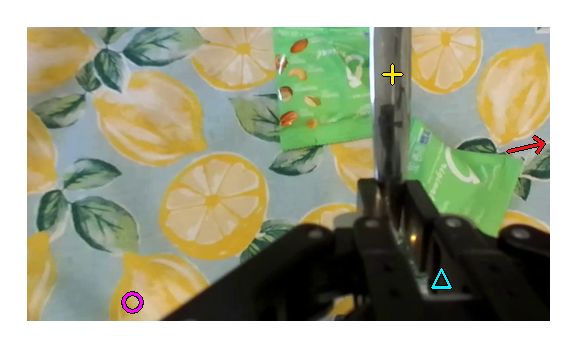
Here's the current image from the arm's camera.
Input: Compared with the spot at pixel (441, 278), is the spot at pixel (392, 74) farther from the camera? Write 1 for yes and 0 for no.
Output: 1
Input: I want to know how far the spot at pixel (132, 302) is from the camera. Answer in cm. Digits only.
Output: 29.4
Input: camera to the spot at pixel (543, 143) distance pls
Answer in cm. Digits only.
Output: 29.7
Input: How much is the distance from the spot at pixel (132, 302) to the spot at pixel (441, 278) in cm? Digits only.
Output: 23.9
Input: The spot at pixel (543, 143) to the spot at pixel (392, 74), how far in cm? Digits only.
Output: 20.7
